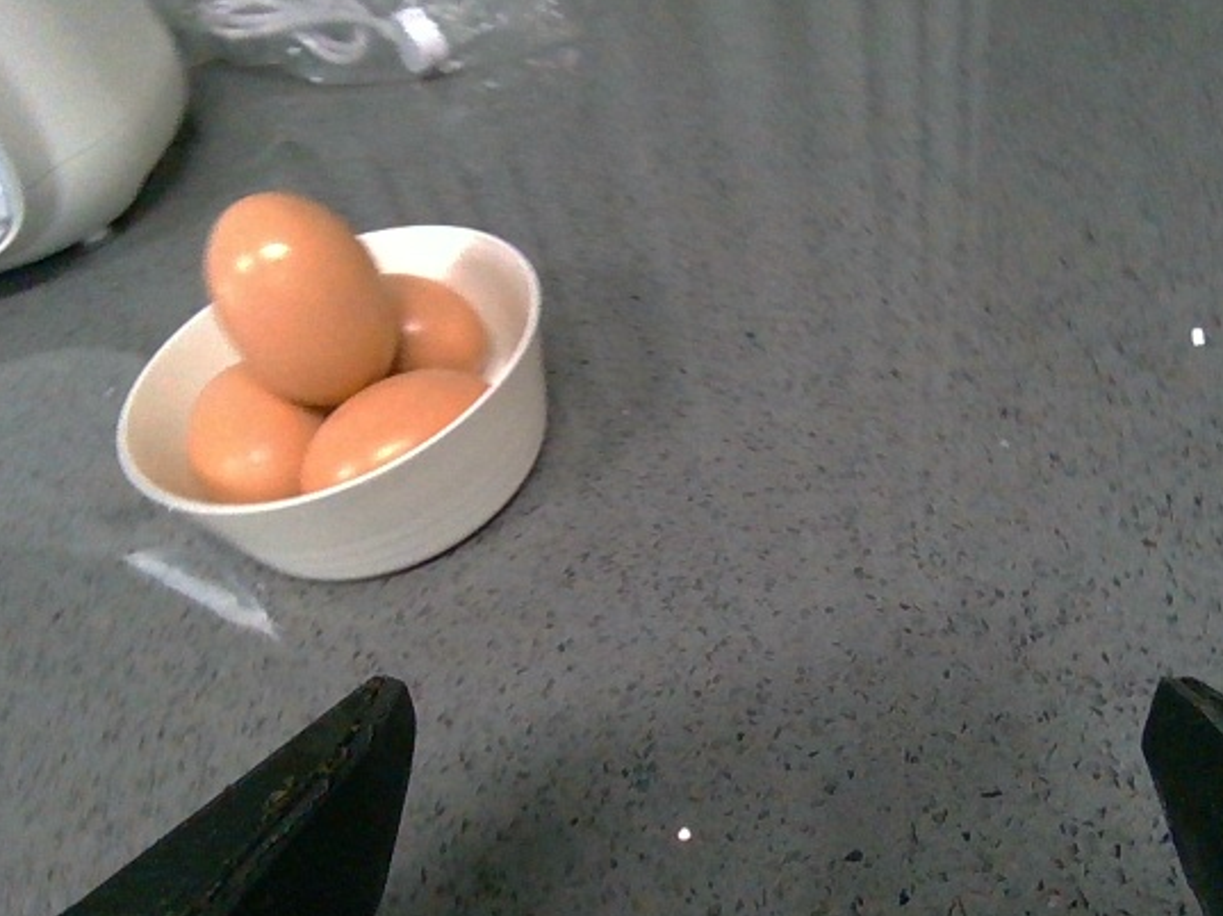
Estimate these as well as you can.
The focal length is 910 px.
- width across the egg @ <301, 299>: 1.6 in
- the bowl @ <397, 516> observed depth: 8.9 in
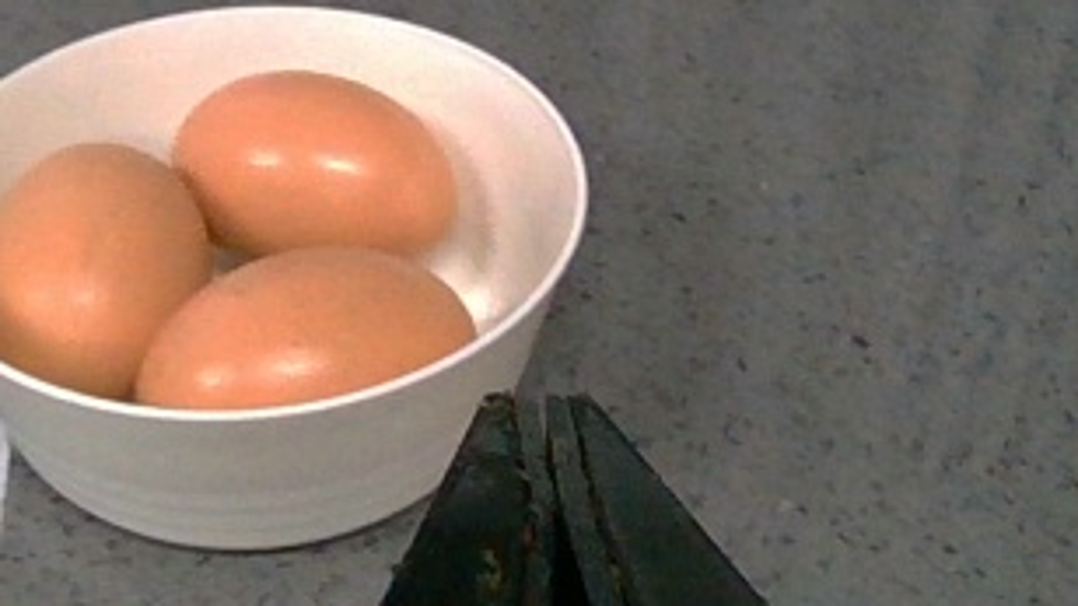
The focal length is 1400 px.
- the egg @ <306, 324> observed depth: 8.6 in
